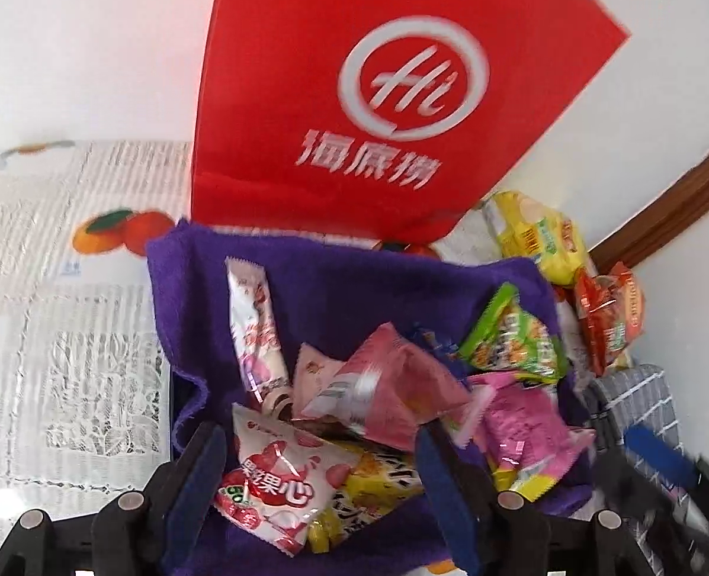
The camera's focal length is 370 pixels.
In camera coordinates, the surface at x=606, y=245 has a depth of 58.4 cm.
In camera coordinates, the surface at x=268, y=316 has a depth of 20.9 cm.
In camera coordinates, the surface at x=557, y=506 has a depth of 21.2 cm.
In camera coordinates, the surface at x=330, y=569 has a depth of 14.4 cm.
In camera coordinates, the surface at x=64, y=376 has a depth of 16.4 cm.
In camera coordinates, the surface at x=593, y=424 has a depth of 32.3 cm.
